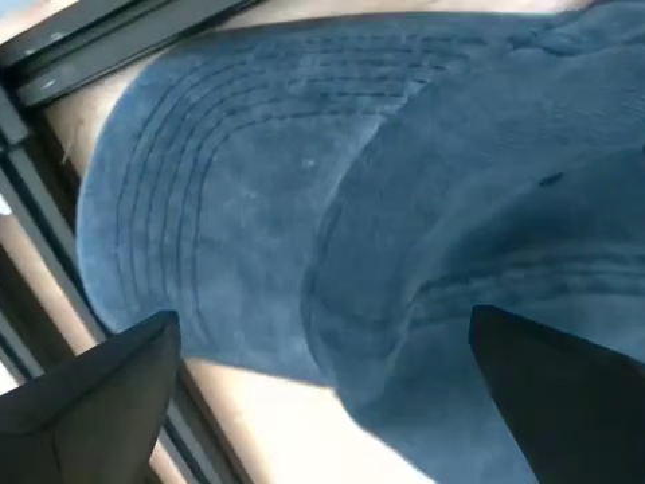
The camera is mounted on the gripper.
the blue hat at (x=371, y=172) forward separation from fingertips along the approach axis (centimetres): 1
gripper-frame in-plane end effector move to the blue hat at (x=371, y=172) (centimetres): 1 to the right, 4 up
